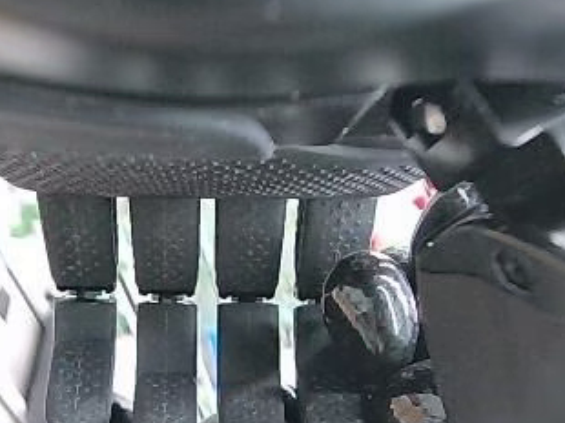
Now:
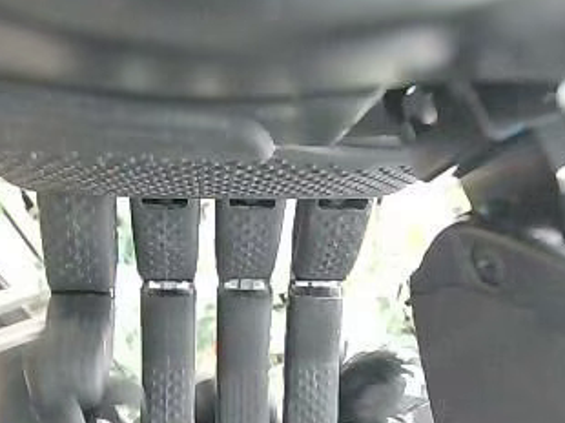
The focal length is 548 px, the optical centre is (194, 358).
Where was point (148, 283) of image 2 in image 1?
moved
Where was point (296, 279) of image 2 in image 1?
moved
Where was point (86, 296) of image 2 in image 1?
moved
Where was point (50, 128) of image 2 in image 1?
on the gripper
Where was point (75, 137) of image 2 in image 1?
on the gripper
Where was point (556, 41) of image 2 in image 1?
on the gripper
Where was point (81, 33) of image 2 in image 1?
on the gripper
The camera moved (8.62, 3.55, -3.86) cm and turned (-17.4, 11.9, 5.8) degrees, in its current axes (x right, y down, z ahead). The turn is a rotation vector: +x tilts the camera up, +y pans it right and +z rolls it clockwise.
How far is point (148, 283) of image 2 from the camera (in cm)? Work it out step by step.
Same point in image 1: it moved, so can't triangulate
Estimated depth: about 12.8 cm
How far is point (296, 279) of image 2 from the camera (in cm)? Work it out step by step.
Same point in image 1: it moved, so can't triangulate
Estimated depth: about 13.1 cm
